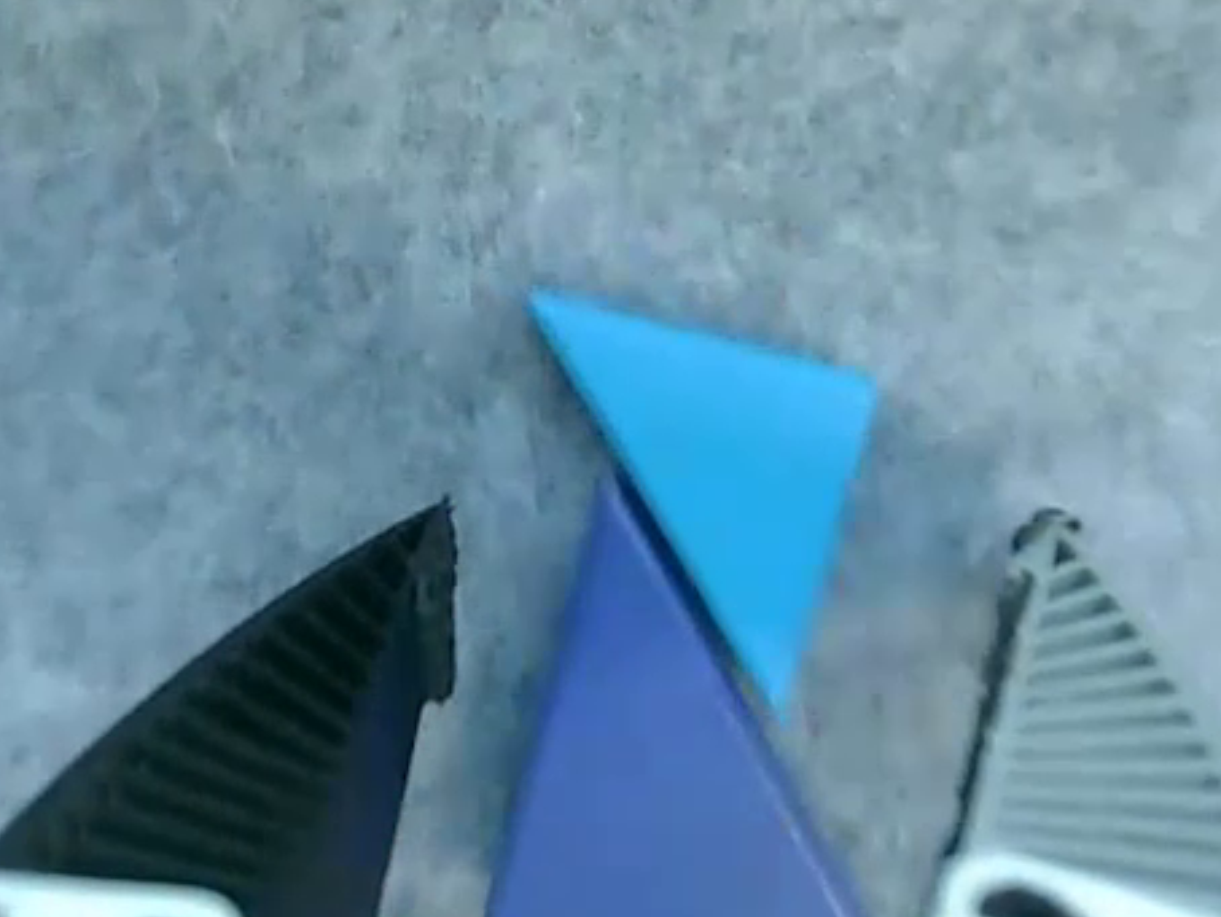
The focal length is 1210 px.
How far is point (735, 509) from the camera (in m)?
0.11
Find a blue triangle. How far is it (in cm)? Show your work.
Location: (740, 436)
Opposite edges: (648, 505), (860, 377)
Apparent span = √((860 − 648)² + (505 − 377)²) = 248 px
Physical span ≈ 2.2 cm
Depth = focal length × physical span ÷ apparent span = 1210 × 2.2 ÷ 248 = 10.7 cm
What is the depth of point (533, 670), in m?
0.12
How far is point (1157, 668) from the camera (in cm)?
9.3
